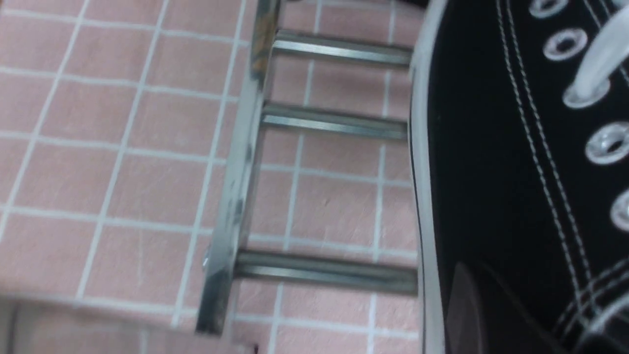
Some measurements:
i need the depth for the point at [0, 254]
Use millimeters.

approx. 235 millimeters

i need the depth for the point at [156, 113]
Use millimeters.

approx. 276 millimeters

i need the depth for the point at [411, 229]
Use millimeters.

approx. 256 millimeters

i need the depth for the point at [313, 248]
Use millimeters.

approx. 247 millimeters

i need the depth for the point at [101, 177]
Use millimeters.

approx. 256 millimeters

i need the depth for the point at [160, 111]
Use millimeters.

approx. 276 millimeters

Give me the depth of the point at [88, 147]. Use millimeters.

approx. 263 millimeters

